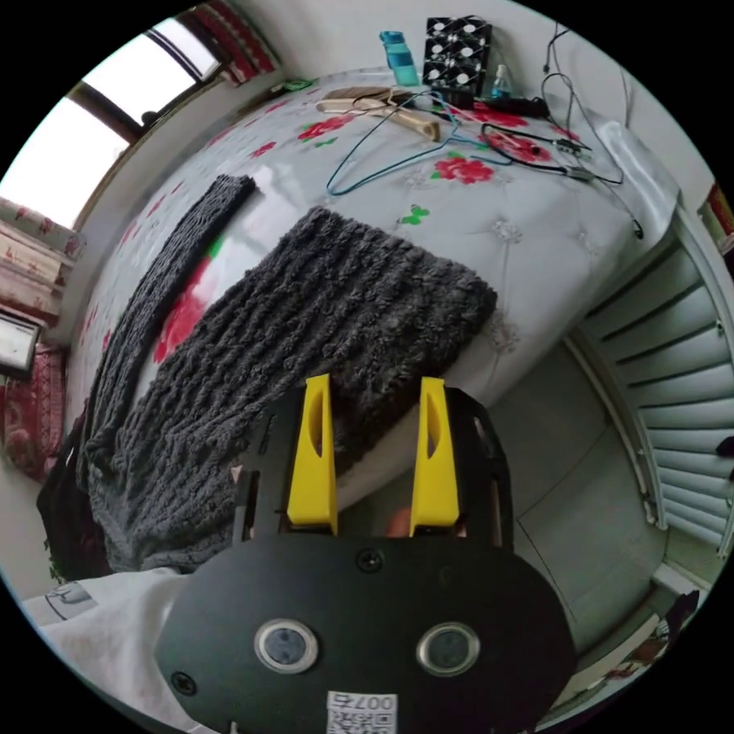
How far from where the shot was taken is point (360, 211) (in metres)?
0.285

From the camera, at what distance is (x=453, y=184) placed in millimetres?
262

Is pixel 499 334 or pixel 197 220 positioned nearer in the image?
pixel 499 334

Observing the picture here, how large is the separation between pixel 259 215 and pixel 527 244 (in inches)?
17.09

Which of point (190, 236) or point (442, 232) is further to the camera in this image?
point (190, 236)

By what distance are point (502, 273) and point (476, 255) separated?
1.37 inches

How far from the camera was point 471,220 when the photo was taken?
24.0cm

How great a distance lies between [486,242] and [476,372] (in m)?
0.157

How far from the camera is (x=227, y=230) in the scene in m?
0.366

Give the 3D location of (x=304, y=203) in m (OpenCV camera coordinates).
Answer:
(-0.102, -0.276, 0.321)

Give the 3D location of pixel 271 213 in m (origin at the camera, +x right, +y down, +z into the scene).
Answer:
(-0.168, -0.276, 0.338)

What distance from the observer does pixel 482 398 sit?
0.207 meters

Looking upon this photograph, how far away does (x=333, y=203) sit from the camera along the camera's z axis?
0.994 ft

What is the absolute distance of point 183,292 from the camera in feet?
1.177

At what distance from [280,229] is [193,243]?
0.225 meters

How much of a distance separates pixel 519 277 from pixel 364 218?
21.0 cm

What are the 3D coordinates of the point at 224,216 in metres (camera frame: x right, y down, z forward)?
(-0.296, -0.323, 0.367)

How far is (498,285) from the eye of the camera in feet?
0.705

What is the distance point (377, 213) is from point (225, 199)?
371 millimetres

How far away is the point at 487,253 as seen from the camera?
22.5cm
